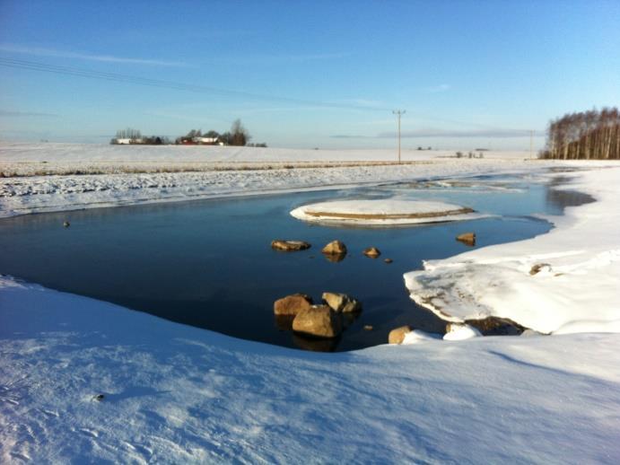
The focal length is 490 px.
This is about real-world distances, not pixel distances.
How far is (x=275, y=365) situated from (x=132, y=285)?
5.32m

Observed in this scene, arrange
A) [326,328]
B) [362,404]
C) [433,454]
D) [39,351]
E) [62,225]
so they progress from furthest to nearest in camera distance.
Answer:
[62,225] → [326,328] → [39,351] → [362,404] → [433,454]

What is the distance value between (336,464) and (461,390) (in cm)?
139

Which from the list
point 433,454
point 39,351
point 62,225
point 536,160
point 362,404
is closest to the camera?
point 433,454

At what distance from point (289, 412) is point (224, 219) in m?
13.8

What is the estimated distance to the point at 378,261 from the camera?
10555 millimetres

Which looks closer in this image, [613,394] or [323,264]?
[613,394]

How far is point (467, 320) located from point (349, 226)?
8.37 meters

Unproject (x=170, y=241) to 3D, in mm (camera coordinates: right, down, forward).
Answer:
(-3610, 221, 12640)

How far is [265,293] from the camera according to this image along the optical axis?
8117mm

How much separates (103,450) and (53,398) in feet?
2.81

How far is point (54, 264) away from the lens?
1003cm

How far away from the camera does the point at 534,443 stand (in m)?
2.81

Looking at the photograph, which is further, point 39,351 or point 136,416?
point 39,351

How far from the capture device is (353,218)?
53.5 feet

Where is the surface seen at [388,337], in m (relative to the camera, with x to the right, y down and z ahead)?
(0.98, 1.30, 6.09)

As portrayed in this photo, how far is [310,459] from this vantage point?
259 centimetres

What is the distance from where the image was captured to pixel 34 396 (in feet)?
10.7

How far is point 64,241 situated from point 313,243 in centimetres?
637

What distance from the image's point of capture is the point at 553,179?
35282 millimetres

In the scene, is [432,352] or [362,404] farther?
[432,352]

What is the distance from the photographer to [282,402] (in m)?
3.27

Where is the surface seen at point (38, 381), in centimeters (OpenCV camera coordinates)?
(-195, 106, 351)
